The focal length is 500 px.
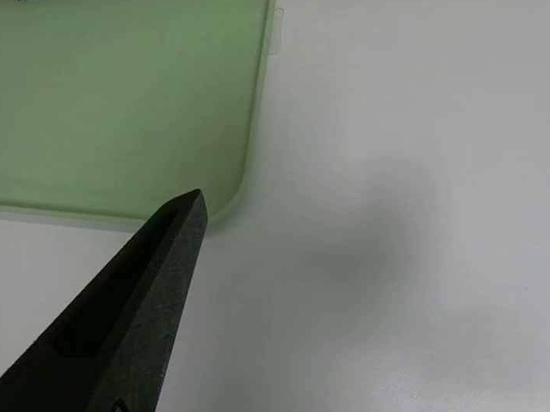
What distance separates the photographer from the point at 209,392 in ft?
0.862

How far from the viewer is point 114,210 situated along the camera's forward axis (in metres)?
0.292

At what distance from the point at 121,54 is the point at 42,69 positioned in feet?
0.152

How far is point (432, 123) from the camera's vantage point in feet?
0.908

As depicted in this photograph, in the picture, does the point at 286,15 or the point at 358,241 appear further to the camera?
the point at 286,15

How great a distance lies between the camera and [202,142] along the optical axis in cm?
29.3

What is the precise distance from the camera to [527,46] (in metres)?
0.278

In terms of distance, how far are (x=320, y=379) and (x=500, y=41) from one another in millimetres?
218

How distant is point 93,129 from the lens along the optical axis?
1.000 feet

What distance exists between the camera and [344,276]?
10.43 inches

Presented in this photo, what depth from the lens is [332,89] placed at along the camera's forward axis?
0.952 feet

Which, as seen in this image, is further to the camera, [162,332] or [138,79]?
[138,79]

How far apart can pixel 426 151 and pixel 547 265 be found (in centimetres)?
9.0

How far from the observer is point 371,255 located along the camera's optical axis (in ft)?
0.870

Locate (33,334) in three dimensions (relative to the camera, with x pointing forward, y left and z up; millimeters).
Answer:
(284, 126, -69)

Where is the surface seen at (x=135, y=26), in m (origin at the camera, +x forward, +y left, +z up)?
(0.316, 0.080, 0.106)

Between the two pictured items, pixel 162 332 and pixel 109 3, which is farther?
pixel 109 3

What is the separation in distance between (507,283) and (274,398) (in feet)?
0.448

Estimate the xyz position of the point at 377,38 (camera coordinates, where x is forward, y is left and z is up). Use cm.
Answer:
(29.3, -6.1, 9.8)

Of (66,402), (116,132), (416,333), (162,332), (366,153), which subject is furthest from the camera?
(116,132)

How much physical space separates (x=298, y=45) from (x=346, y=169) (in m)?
0.081

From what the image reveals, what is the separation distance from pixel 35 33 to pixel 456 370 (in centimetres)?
30.9

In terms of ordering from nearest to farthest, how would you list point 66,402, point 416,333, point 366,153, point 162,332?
point 66,402, point 162,332, point 416,333, point 366,153
